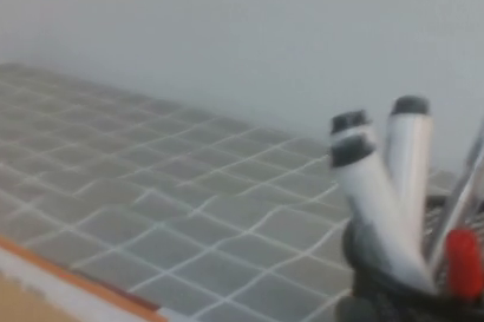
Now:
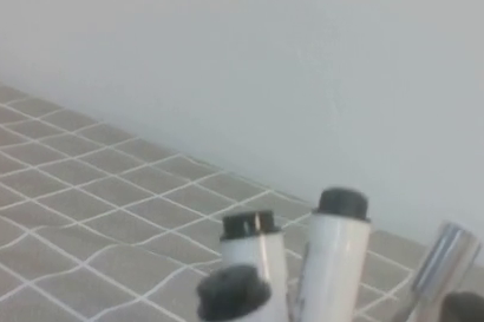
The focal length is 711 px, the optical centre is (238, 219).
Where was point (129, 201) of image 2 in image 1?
[224, 164]
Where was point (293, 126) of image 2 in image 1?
[360, 91]
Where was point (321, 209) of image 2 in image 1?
[396, 111]
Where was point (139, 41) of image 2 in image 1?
[219, 32]
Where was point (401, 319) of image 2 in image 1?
[462, 183]
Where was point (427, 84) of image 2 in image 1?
[476, 40]
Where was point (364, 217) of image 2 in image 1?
[427, 113]
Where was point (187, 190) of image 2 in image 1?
[271, 153]
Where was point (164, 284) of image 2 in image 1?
[265, 221]
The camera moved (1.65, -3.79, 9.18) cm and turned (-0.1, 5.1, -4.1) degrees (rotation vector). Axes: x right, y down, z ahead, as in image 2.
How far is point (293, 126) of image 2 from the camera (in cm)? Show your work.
Same point in image 1: (360, 91)
Lens distortion: small
Corrected for the turn = (360, 91) rotated by (0.1, -5.1, 4.1) degrees = (304, 98)
Shift in y = 98 - 126 = -28 px
Pixels from centre = 98 - 219 = -121 px
Depth = (focal length × move down - pixels from centre × move ahead) / shift = (711 × (-3.79) - (-121) × 9.18) / (-28) = (-2694.69 - (-1110.78)) / (-28) = -1583.91 / (-28) = 56.6 cm
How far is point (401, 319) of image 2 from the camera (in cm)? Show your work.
Same point in image 1: (462, 183)
Lens distortion: small
Corrected for the turn = (462, 183) rotated by (0.1, -5.1, 4.1) degrees = (396, 196)
Shift in y = 196 - 319 = -123 px
Pixels from centre = 196 - 219 = -23 px
Depth = (focal length × move down - pixels from centre × move ahead) / shift = (711 × (-3.79) - (-23) × 9.18) / (-123) = (-2694.69 - (-211.14)) / (-123) = -2483.55 / (-123) = 20.2 cm
